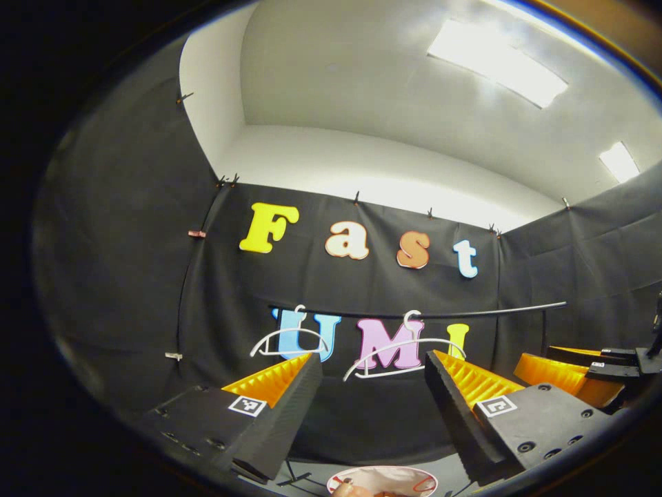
the spot at pixel 314,205 camera depth ... 1.25 metres
distance from camera to the spot at pixel 443,275 ... 1.12 metres
the spot at pixel 534,335 camera depth ... 0.74 metres
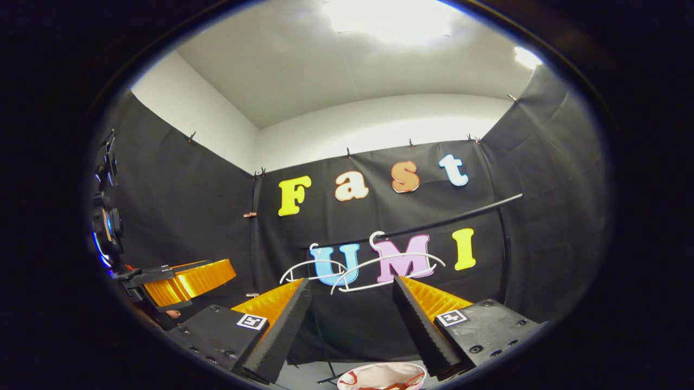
the spot at pixel 340,117 camera depth ... 1.90 metres
distance from camera to the spot at pixel 342,297 ... 0.92 metres
the spot at pixel 366,88 camera depth ... 1.79 metres
